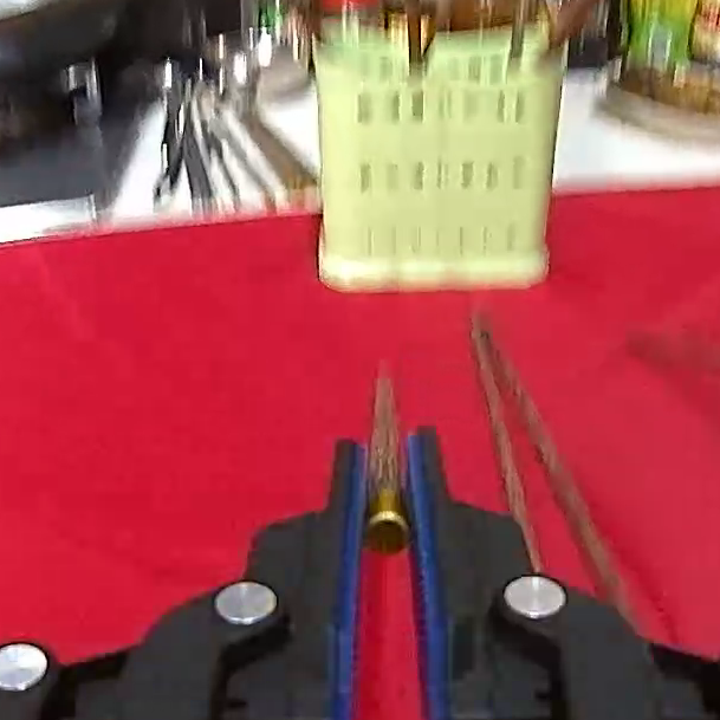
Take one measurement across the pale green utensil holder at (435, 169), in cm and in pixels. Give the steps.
Physical size ≈ 13.2 cm
Edge pixels: (321, 162), (553, 157)
Size in pixels = √((553 − 321)² + (162 − 157)²) = 232 px
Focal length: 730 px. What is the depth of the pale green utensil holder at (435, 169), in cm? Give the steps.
Depth = focal length × physical size ÷ size in pixels = 730 × 13.2 ÷ 232 = 41.5 cm
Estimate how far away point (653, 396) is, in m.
0.343
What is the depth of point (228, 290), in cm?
42.8
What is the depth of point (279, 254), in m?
0.466
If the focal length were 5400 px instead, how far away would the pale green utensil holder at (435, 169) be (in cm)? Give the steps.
Depth = focal length × physical size ÷ size in pixels = 5400 × 13.2 ÷ 232 = 307.2 cm
